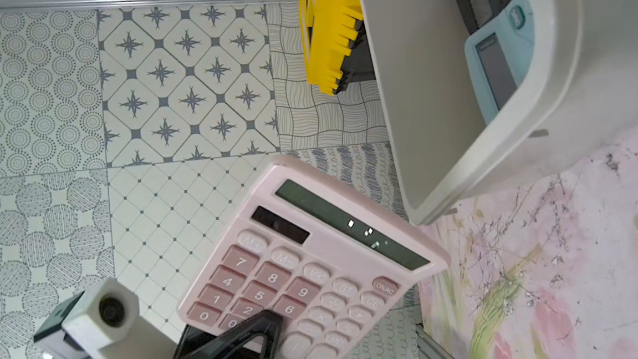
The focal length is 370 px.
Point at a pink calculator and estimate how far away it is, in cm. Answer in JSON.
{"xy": [319, 258], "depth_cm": 22.1}
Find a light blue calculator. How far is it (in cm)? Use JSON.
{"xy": [500, 45], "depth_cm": 30.0}
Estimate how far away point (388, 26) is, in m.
0.375
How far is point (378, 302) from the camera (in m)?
0.241
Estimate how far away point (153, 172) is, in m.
0.754
